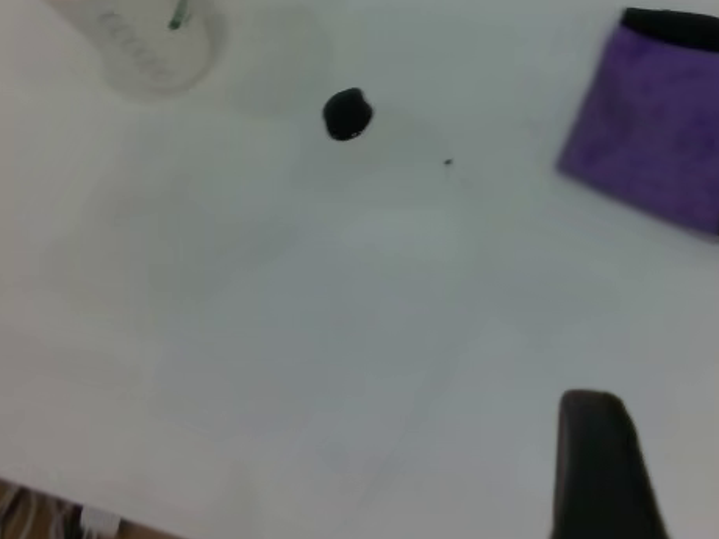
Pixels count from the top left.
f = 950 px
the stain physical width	0.03 m
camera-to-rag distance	0.54 m
